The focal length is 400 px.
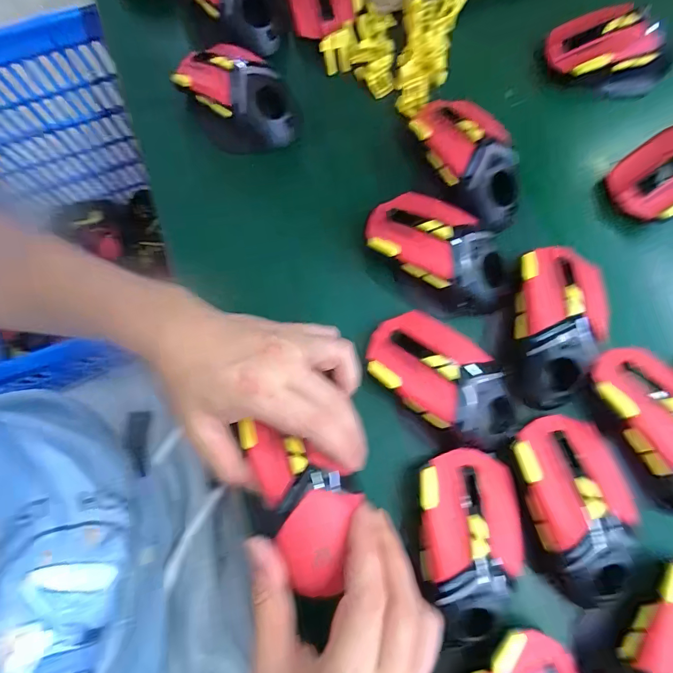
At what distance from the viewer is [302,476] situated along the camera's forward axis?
25.8 cm

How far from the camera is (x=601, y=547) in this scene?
9.71 inches

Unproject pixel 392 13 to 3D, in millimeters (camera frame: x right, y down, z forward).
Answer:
(51, -292, 365)

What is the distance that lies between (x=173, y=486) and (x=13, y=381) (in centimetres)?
20.8

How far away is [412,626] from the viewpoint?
213 millimetres

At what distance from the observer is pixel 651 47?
346 millimetres

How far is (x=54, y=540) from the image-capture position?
282mm

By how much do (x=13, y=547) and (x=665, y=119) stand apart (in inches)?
23.77

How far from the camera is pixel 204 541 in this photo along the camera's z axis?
1.184ft

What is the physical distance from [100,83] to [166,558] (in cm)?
68.8

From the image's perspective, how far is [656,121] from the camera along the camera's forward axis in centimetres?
35.9

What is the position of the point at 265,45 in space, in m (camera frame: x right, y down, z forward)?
(-0.064, -0.262, 0.363)

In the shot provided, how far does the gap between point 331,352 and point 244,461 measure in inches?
3.74

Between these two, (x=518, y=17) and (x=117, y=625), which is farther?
(x=518, y=17)

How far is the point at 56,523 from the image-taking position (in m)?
0.287

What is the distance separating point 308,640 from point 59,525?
7.67 inches

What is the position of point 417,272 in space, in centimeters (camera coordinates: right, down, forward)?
(6.0, -4.8, 30.0)

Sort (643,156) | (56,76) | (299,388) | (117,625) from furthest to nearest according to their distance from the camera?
1. (56,76)
2. (643,156)
3. (117,625)
4. (299,388)

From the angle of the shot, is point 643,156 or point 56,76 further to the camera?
point 56,76

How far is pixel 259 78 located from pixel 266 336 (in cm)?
22.1

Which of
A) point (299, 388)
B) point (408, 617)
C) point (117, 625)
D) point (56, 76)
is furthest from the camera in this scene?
point (56, 76)

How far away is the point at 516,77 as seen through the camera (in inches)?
14.55

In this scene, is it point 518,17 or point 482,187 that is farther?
point 518,17
